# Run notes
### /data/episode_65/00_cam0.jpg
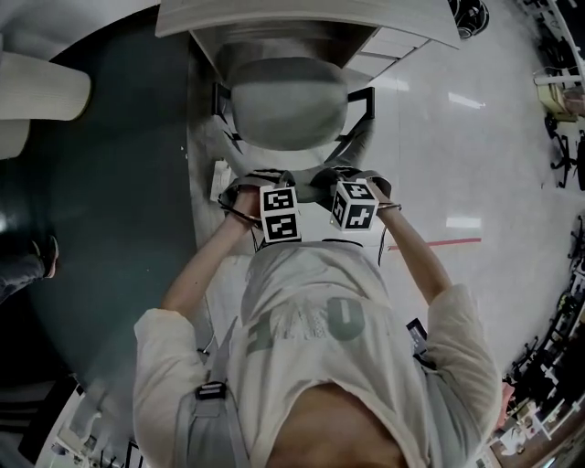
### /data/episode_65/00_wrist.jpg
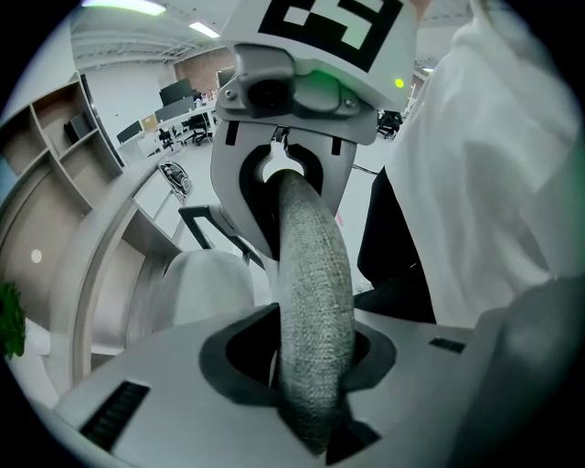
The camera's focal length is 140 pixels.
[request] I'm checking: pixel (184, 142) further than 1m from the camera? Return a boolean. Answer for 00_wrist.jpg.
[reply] true
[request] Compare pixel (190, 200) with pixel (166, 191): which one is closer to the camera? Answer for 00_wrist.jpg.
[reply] pixel (166, 191)
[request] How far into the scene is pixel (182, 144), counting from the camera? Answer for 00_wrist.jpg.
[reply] 2.49m
